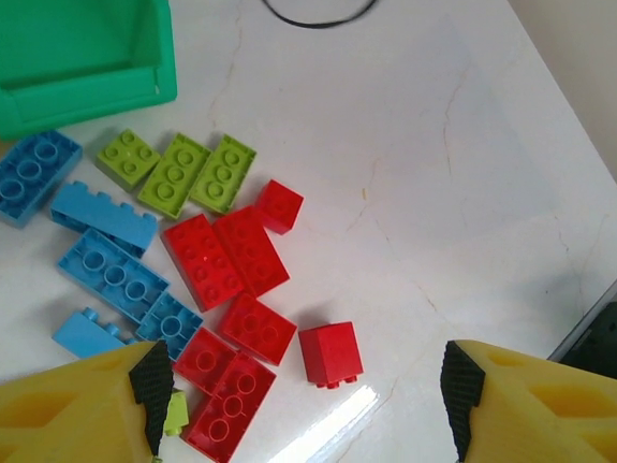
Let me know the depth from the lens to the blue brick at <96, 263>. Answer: 26.8 cm
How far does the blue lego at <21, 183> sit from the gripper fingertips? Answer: 25.2 cm
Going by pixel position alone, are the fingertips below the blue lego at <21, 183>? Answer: Yes
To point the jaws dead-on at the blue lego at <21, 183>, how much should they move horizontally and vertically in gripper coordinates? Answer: Left: 17.8 cm / down: 3.1 cm
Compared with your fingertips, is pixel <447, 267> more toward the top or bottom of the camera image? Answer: Top
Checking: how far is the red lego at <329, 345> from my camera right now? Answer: 30.7 cm
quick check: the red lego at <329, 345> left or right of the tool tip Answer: Right
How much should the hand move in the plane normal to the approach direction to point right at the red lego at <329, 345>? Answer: Right: 2.1 cm / down: 15.3 cm
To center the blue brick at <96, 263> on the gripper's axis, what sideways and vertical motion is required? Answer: Left: 13.1 cm / down: 7.8 cm
